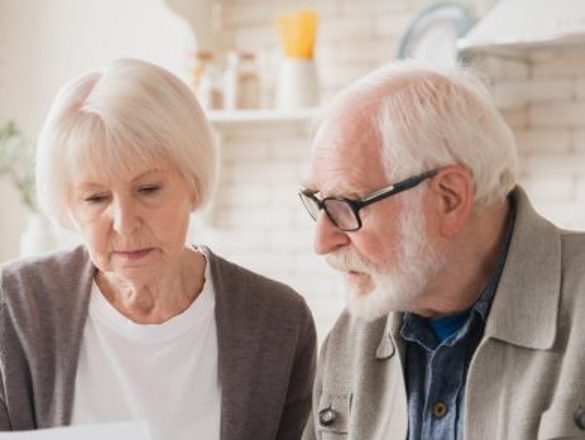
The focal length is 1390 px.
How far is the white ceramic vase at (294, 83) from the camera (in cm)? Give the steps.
Opposite edges: (296, 59), (296, 110)
Actual size ~ 16.5 cm
Size in the image = 110 - 59 = 51 px
Distance from the camera = focal length * actual size / size in the image = 1390 * 16.5 / 51 = 449.7 cm
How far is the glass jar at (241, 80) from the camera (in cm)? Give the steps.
Opposite edges: (239, 50), (241, 109)
Actual size ~ 19.9 cm
Size in the image = sqrt((241 - 239)**2 + (109 - 50)**2) = 59 px
Distance from the camera = focal length * actual size / size in the image = 1390 * 19.9 / 59 = 468.8 cm
